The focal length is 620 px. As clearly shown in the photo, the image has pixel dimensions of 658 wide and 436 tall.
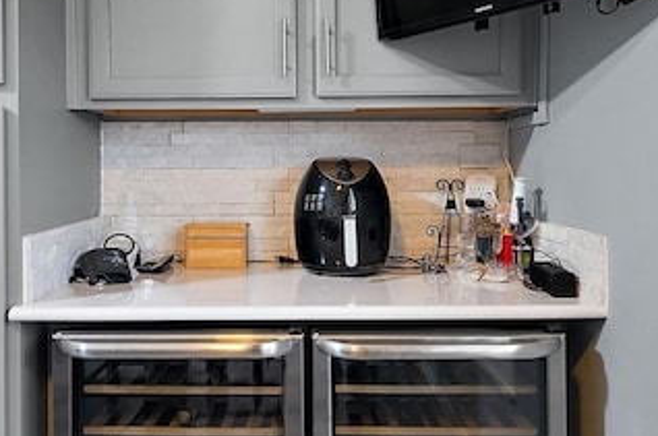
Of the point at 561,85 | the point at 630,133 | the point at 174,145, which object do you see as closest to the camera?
the point at 630,133

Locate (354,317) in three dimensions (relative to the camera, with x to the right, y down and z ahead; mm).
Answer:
(60, 238, 1528)

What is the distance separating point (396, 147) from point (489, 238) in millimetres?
475

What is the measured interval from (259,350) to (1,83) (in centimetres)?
91

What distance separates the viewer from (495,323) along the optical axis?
161cm

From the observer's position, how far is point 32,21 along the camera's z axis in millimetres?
1549

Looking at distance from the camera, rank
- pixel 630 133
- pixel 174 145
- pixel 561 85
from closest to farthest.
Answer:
pixel 630 133
pixel 561 85
pixel 174 145

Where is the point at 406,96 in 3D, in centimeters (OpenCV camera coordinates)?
(24, -38, 189)

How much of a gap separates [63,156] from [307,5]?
2.83 feet

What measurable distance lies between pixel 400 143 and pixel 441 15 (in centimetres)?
62

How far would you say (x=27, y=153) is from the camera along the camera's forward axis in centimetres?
153

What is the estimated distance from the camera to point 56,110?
1.74 m

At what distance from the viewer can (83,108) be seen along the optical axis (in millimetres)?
1827

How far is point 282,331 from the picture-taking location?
1568 mm

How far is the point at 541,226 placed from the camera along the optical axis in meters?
1.93

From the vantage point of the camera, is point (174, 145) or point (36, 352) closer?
point (36, 352)

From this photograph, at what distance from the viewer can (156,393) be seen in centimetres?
158

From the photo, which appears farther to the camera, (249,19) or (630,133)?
(249,19)

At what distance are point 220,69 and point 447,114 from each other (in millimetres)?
821

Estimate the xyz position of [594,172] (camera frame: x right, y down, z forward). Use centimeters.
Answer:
(67, -12, 160)

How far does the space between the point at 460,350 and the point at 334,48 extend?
37.1 inches

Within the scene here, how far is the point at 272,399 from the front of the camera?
1595 mm

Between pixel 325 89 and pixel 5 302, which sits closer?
pixel 5 302
